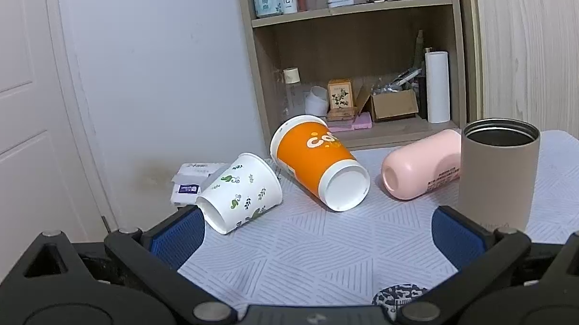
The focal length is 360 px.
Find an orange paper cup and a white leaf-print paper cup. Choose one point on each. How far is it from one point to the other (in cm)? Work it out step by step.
Orange paper cup: pixel (319, 163), depth ≈ 39.5 cm
White leaf-print paper cup: pixel (241, 192), depth ≈ 37.1 cm
Gap across the image ≈ 8.9 cm
Depth gap = 39.5 − 37.1 = 2.4 cm
Straight-line distance = √(gap across the image² + depth gap²) = √(8.9² + 2.4²) = 9.2 cm
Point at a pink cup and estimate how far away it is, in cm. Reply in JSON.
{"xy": [422, 170], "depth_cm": 37.7}
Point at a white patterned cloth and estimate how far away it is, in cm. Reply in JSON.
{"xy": [334, 241], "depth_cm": 33.9}
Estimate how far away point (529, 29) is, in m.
0.647
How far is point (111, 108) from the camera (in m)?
1.248
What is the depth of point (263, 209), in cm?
39.2
